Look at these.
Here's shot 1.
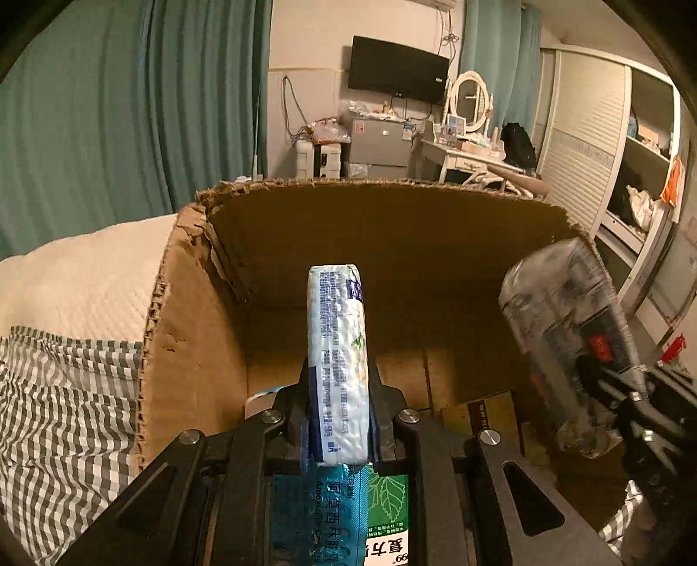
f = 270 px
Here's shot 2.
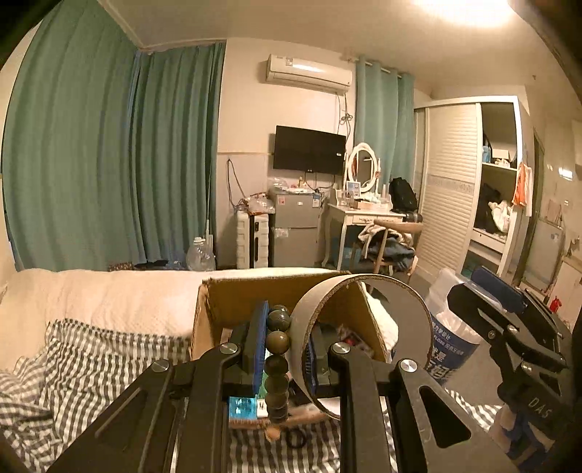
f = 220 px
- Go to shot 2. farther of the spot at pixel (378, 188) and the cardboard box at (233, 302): spot at pixel (378, 188)
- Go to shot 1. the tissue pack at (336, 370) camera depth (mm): 77
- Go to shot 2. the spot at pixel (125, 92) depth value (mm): 1288
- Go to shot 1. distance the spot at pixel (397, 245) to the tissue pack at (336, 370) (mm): 108
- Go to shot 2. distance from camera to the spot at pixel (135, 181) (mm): 1732
